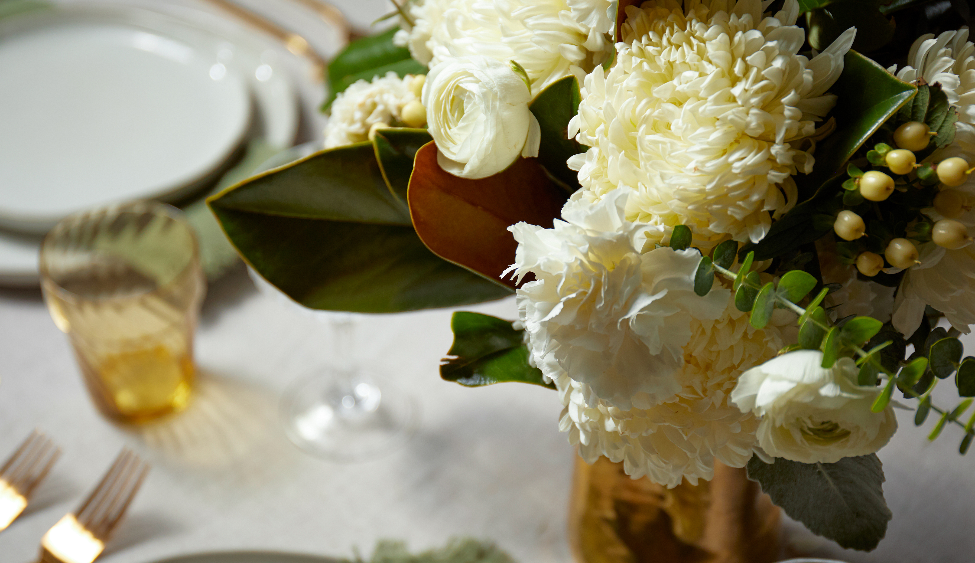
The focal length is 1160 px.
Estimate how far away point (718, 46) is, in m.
0.329
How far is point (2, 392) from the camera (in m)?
0.580
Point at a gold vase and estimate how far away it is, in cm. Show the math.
Location: (670, 519)
Edges: (570, 513), (779, 525)
Apparent size = sqrt((779 - 570)^2 + (525 - 513)^2) = 209 px
Actual size: about 8.5 cm
Depth = focal length * actual size / apparent size = 1160 * 8.5 / 209 = 47.2 cm
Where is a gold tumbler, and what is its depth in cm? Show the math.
Location: (128, 303)
Edges: (108, 208), (149, 419)
Apparent size = sqrt((149 - 108)^2 + (419 - 208)^2) = 215 px
Actual size: about 10.6 cm
Depth = focal length * actual size / apparent size = 1160 * 10.6 / 215 = 57.2 cm
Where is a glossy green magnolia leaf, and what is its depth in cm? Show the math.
Location: (339, 239)
Edges: (222, 192), (497, 298)
Apparent size = sqrt((497 - 222)^2 + (298 - 192)^2) = 295 px
Actual size: about 10.6 cm
Depth = focal length * actual size / apparent size = 1160 * 10.6 / 295 = 41.7 cm
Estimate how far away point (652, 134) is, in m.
0.335
